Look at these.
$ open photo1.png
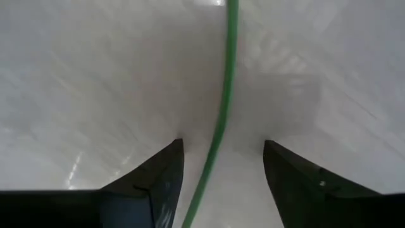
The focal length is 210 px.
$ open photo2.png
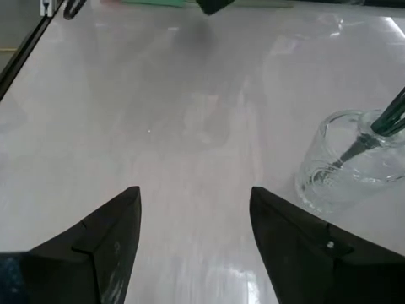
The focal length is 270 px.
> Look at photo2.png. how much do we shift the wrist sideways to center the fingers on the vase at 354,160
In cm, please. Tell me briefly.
11.0 cm right, more or less.
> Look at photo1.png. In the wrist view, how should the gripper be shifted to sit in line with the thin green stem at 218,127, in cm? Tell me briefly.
0.4 cm left and 1.2 cm up.
